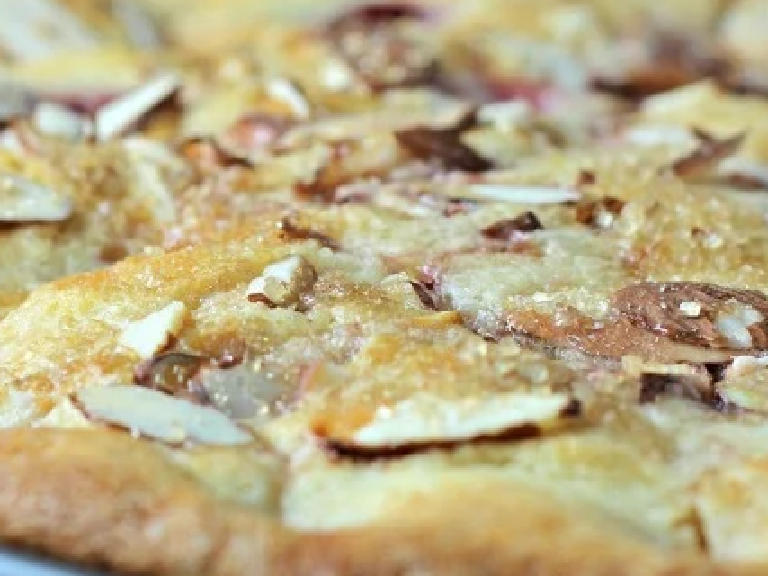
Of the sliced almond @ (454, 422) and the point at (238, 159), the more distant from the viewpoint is the point at (238, 159).
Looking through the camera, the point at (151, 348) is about 26 cm away.
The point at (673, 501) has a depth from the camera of 24 cm.
